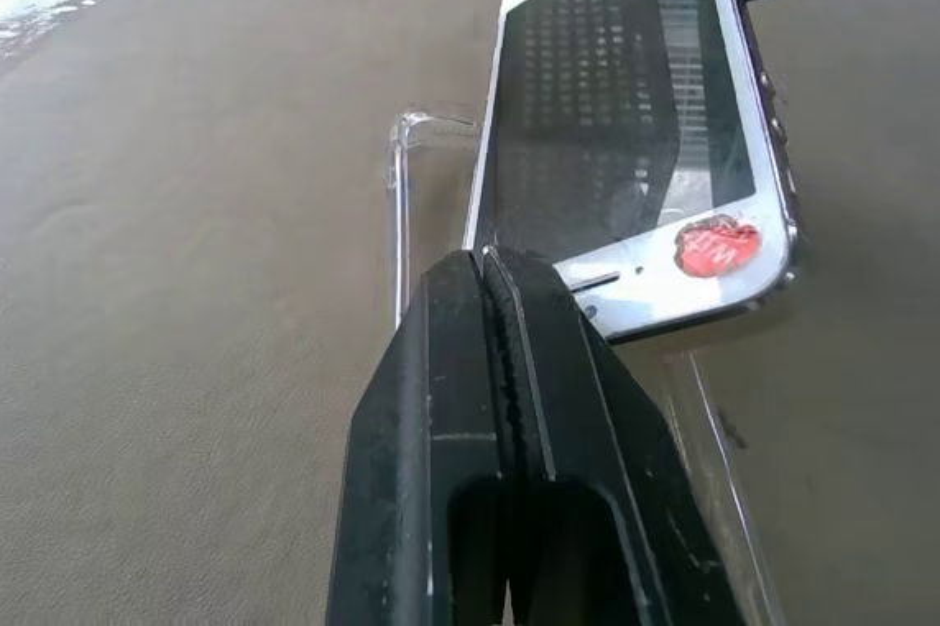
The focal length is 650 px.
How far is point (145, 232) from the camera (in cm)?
13.0
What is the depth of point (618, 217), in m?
0.106
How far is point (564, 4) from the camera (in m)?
0.146
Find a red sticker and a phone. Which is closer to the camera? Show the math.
Red sticker: pixel (714, 247), depth ≈ 8.9 cm
Phone: pixel (630, 165), depth ≈ 11.1 cm
Compare the depths: 8.9 < 11.1
Closer to the camera: red sticker
